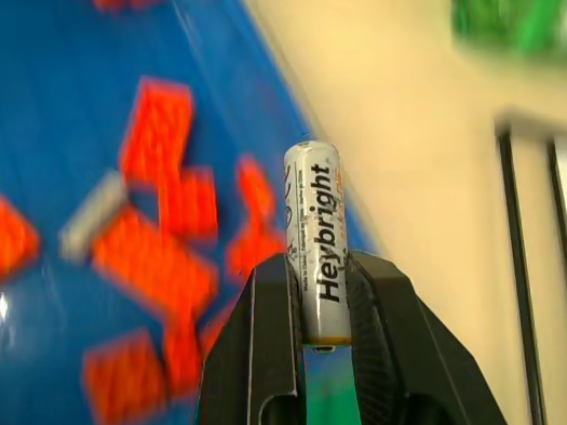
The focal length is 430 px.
i need the depth for the battery at (314, 190) Approx. 106 mm.
Let's figure out how wide the battery at (314, 190) is. Approx. 14 mm.
